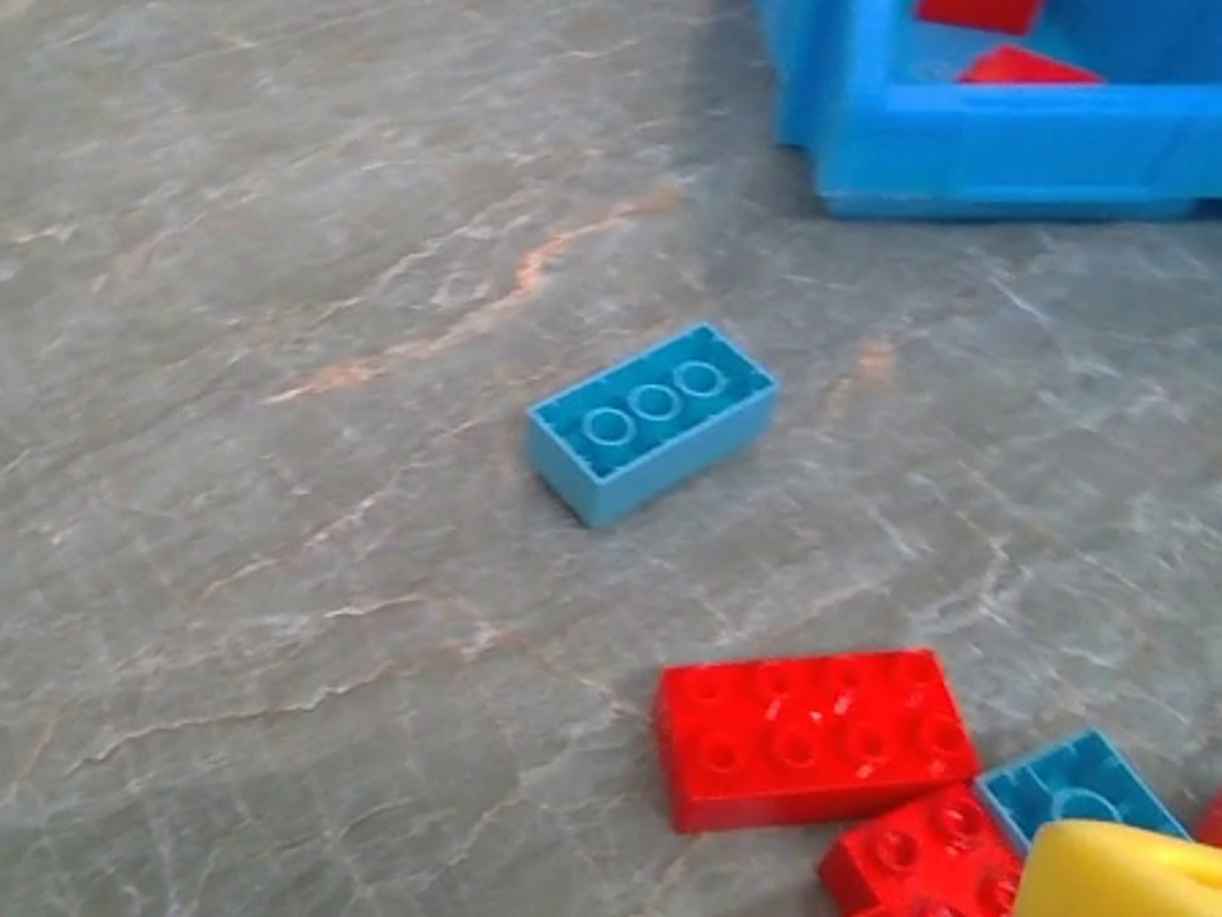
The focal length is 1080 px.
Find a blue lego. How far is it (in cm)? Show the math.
Location: (688, 402)
Edges: (544, 479), (754, 362)
Apparent size = sqrt((754 - 544)^2 + (479 - 362)^2) = 240 px
Actual size: about 6.8 cm
Depth = focal length * actual size / apparent size = 1080 * 6.8 / 240 = 30.6 cm
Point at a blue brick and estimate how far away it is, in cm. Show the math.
Location: (1076, 779)
Edges: (984, 798), (1144, 782)
Apparent size = sqrt((1144 - 984)^2 + (798 - 782)^2) = 161 px
Actual size: about 3.2 cm
Depth = focal length * actual size / apparent size = 1080 * 3.2 / 161 = 21.5 cm
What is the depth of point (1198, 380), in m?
0.326
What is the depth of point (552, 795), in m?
0.242
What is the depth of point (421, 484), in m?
0.300
